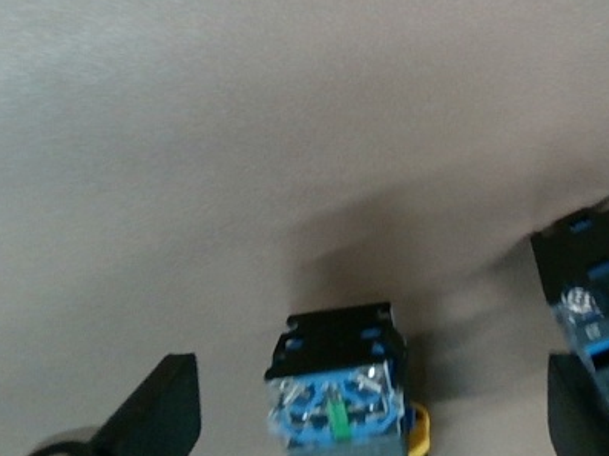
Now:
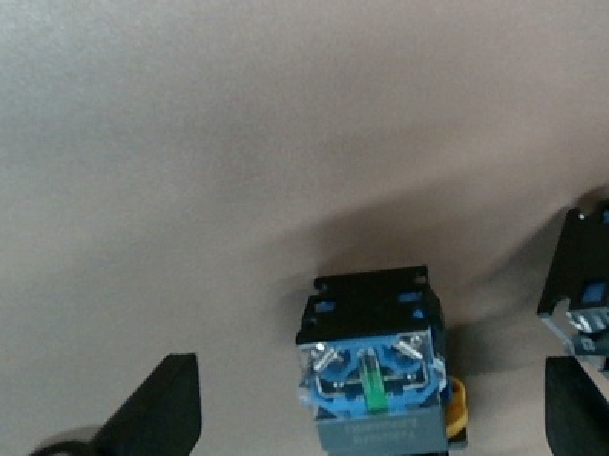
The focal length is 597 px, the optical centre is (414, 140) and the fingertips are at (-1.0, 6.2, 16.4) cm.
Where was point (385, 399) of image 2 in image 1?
[349, 429]
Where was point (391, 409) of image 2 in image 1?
[355, 438]
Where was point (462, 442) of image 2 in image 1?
out of view
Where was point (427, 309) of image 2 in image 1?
[386, 344]
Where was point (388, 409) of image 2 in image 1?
[353, 438]
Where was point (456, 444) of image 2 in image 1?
out of view
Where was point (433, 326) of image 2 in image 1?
[390, 360]
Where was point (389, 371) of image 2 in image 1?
[352, 403]
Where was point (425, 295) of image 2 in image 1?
[385, 331]
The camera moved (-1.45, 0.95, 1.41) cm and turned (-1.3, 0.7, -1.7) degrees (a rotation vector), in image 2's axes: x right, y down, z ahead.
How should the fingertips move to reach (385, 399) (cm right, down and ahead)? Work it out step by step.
Same point in image 1: (349, 429)
Lens distortion: small
Corrected for the turn = (349, 429) rotated by (1.3, -0.7, 1.7) degrees = (334, 411)
Parallax in x = 334 - 385 = -51 px
Pixels from centre = 334 - 414 = -80 px
Depth = (focal length * move right - pixels from centre * move ahead) / parallax = (597 * (-1.45) - (-80) * 1.41) / (-51) = (-865.65 - (-112.8)) / (-51) = -752.85 / (-51) = 14.8 cm
Right of the camera = (x - centre x) * depth / focal length = (385 - 414) * 14.8 / 597 = -0.7 cm
Down from the camera = (y - centre y) * depth / focal length = (399 - 140) * 14.8 / 597 = 6.4 cm
Offset = (right, down, depth) - fingertips = (-0.7, 6.4, 14.8) - (-1.0, 6.2, 16.4) = (0.3, 0.2, -1.6) cm
Between the fingers? yes
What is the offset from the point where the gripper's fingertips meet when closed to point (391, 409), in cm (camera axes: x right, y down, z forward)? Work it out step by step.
Same point in image 1: (355, 438)
Lens distortion: small
Corrected for the turn = (355, 438) rotated by (1.3, -0.7, 1.7) degrees = (340, 420)
Parallax in x = 340 - 391 = -51 px
Pixels from centre = 340 - 414 = -74 px
Depth = (focal length * move right - pixels from centre * move ahead) / parallax = (597 * (-1.45) - (-74) * 1.41) / (-51) = (-865.65 - (-104.34)) / (-51) = -761.31 / (-51) = 14.9 cm
Right of the camera = (x - centre x) * depth / focal length = (391 - 414) * 14.9 / 597 = -0.6 cm
Down from the camera = (y - centre y) * depth / focal length = (409 - 140) * 14.9 / 597 = 6.7 cm
Offset = (right, down, depth) - fingertips = (-0.6, 6.7, 14.9) - (-1.0, 6.2, 16.4) = (0.4, 0.5, -1.5) cm
Between the fingers? yes
